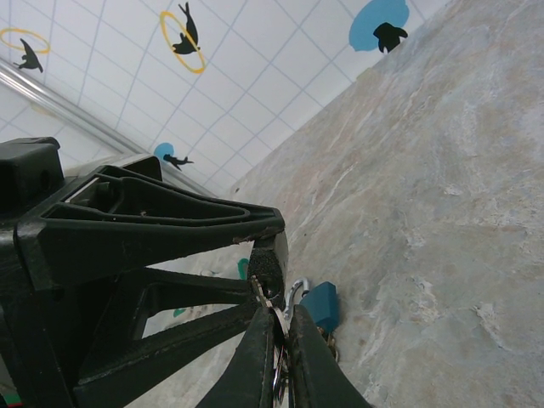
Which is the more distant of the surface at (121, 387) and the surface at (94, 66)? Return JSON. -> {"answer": "surface at (94, 66)"}
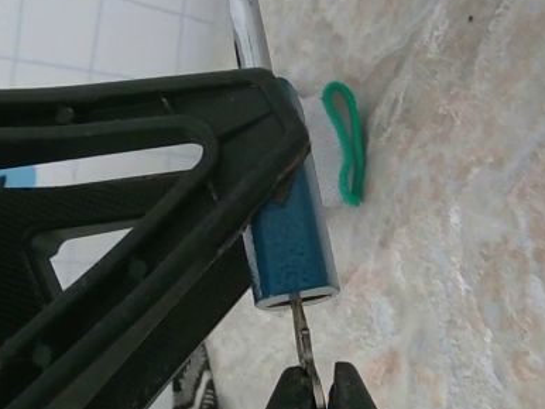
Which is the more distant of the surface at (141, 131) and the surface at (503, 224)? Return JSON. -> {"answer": "surface at (503, 224)"}
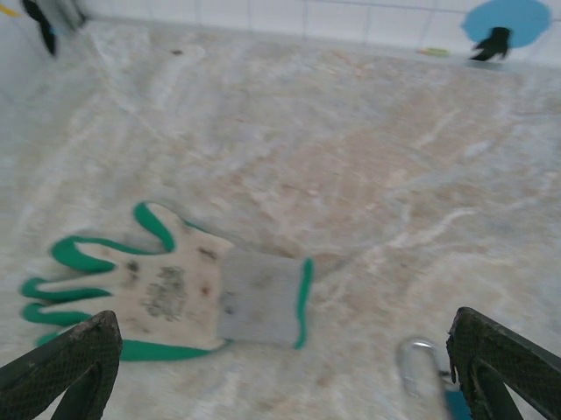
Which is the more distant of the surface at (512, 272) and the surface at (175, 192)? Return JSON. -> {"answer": "surface at (175, 192)"}
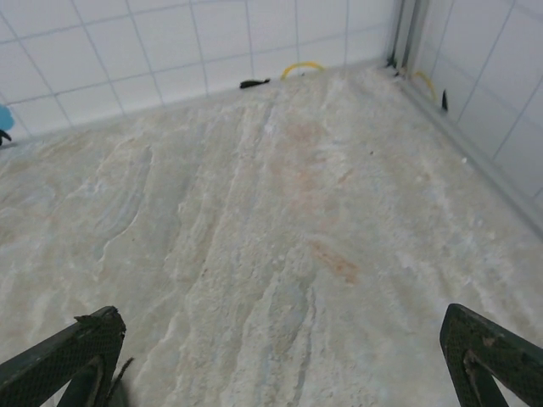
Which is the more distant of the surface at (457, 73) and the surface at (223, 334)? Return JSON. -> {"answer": "surface at (457, 73)"}
